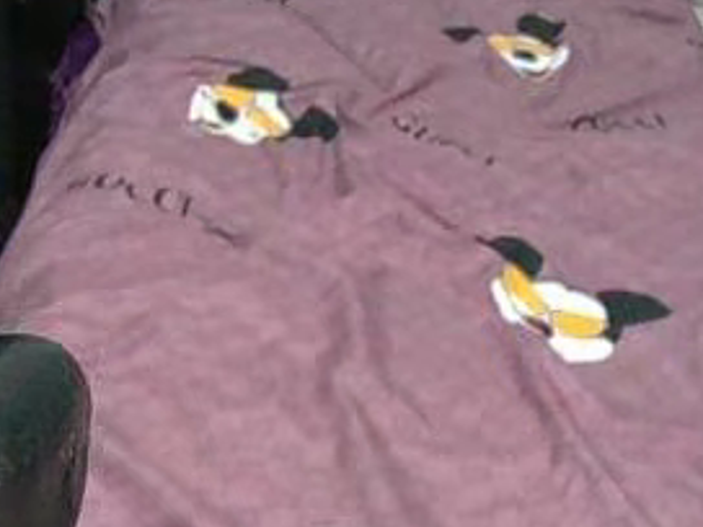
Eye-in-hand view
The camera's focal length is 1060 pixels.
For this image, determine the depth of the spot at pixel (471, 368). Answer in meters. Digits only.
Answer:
0.632
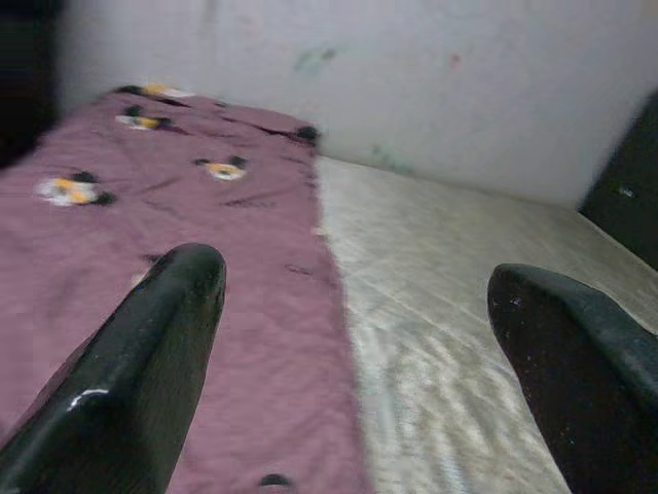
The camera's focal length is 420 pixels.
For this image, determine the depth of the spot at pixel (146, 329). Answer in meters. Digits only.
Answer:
0.065
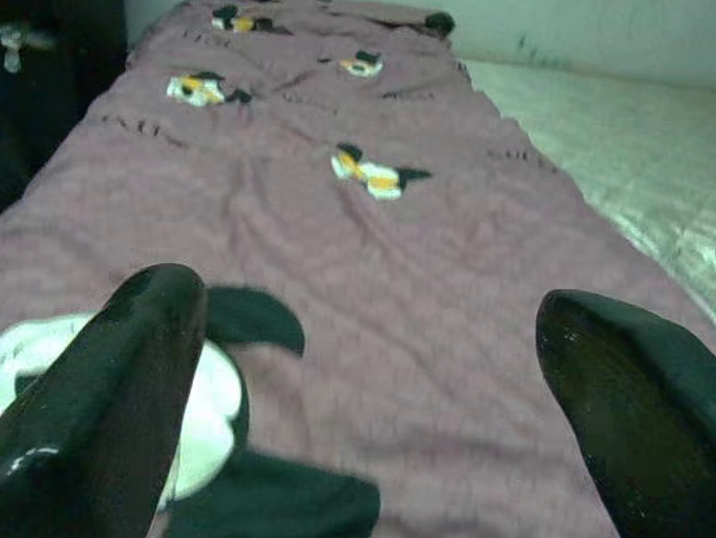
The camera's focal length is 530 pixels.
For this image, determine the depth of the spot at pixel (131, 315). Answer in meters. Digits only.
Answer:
0.075
